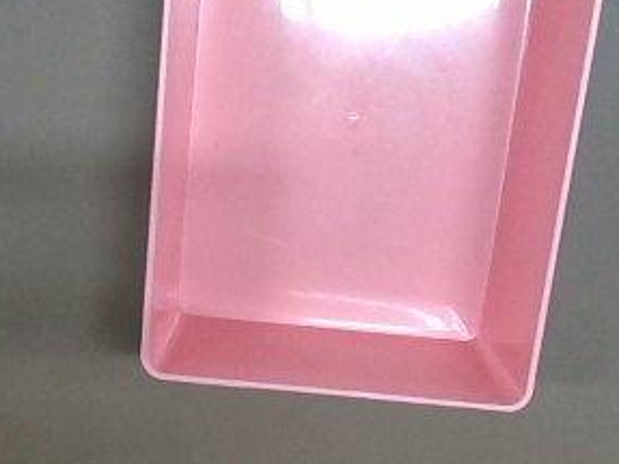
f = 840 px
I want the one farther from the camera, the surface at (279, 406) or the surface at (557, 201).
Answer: surface at (279, 406)
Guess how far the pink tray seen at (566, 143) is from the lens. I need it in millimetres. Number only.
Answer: 498
